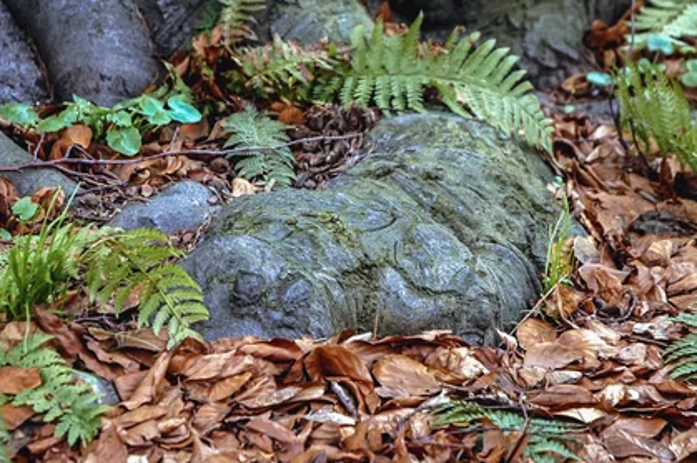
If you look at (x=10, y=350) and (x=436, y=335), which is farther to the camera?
(x=436, y=335)

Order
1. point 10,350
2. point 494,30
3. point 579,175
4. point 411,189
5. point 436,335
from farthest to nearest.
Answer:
point 494,30 → point 579,175 → point 411,189 → point 436,335 → point 10,350

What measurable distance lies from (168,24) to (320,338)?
210cm

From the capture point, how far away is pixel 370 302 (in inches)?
114

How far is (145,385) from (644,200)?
2563 millimetres

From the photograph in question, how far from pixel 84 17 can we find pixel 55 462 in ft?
8.05

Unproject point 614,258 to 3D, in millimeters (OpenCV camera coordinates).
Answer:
(1122, 115, 3603)

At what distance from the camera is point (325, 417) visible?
2492 mm

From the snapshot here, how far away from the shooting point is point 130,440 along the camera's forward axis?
7.66 ft

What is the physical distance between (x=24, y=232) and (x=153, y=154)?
27.7 inches

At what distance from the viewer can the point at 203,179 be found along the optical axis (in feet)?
11.6

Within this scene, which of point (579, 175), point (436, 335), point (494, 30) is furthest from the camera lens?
point (494, 30)

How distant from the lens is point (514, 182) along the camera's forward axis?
11.8 ft

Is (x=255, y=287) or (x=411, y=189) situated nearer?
(x=255, y=287)

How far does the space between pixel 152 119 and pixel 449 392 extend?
174 centimetres

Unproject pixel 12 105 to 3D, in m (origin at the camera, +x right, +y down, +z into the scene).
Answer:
(-1.40, -0.52, 3.56)

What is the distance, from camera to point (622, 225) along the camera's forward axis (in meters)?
3.83

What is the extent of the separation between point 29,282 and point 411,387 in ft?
3.90

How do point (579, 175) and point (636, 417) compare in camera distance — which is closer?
point (636, 417)

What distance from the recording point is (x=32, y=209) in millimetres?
3156

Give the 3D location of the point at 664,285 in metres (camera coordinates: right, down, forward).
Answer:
(1.26, 0.21, 3.40)

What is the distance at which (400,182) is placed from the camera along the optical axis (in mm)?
3391

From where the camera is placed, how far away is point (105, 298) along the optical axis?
261 centimetres
